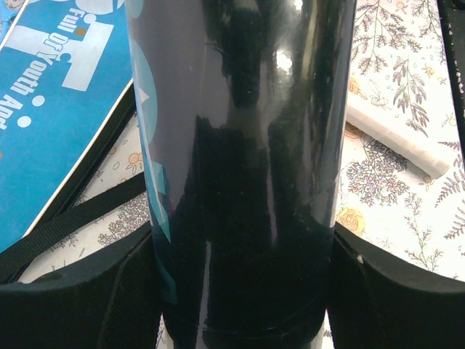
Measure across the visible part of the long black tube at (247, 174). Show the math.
True size: about 5.5 cm
Endpoints: (146, 174), (337, 174)
Apparent size = 337 - 146 = 191 px
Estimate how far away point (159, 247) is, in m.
0.097
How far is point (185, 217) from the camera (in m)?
0.083
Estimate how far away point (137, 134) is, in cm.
31.4
